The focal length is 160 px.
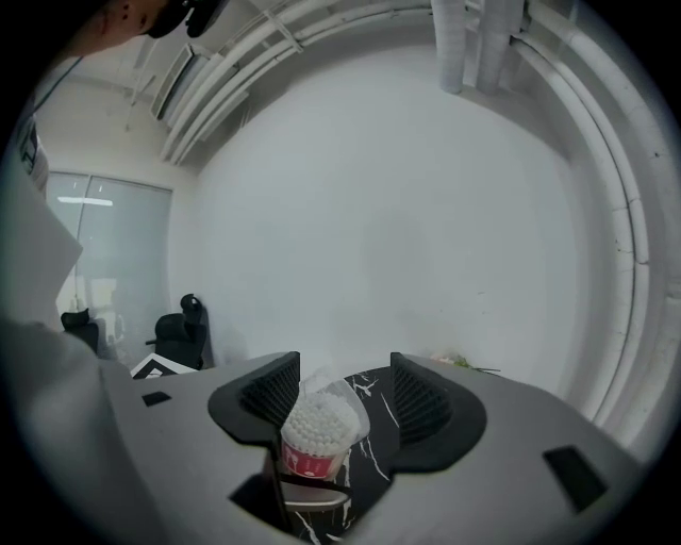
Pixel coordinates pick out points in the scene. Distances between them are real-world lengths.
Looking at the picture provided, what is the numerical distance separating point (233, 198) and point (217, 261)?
22.09 inches

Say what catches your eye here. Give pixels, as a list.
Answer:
- skewed pull could spill swabs [317,424]

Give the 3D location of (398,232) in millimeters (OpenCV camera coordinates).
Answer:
(232, -169, 641)

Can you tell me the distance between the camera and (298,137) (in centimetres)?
84.1

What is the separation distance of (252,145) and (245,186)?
406 mm

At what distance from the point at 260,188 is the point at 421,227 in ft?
3.441

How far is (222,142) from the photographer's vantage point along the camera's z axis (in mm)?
1304

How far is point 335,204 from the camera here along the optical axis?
748 mm

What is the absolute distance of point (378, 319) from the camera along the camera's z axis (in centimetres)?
68.4

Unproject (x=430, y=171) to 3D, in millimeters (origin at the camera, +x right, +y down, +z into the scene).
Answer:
(373, -432, 573)

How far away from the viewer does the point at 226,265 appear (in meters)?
1.153

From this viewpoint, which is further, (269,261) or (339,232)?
(269,261)

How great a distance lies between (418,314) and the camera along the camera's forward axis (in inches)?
24.32

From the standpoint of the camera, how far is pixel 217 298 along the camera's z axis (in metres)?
1.241

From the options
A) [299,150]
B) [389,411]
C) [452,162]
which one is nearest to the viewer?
[389,411]

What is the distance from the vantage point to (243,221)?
1.050m

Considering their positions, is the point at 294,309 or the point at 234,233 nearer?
the point at 294,309

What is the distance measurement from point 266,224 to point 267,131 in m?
0.830
